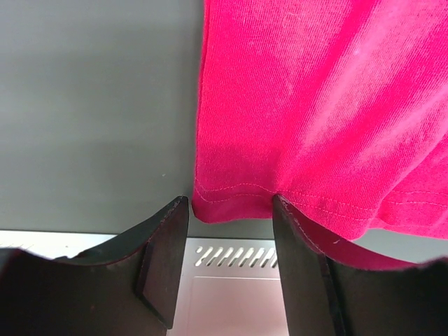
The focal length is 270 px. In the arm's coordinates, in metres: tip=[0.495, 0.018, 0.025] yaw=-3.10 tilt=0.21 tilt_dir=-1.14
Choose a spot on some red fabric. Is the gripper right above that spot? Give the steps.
Red fabric: at (323, 113)
Where the gripper would land: (229, 203)
Offset right in the picture ≈ 0.039 m
Offset up in the picture ≈ 0.055 m
Picture right, in the arm's axes = (cos(yaw), sin(yaw)) = (cos(-3.10), sin(-3.10)) = (-0.999, -0.042)
Picture up, in the arm's axes = (-sin(yaw), cos(yaw)) = (0.042, -0.999)
Move = offset right × picture right + offset up × picture up = 0.039 × (-0.999, -0.042) + 0.055 × (0.042, -0.999) = (-0.037, -0.057) m
Target = tip + move = (0.495, 0.018) + (-0.037, -0.057) = (0.458, -0.039) m
Length of the move = √((-0.037)² + (-0.057)²) = 0.068 m
Lined up (within 0.02 m)? 0.068 ≥ 0.02, so no
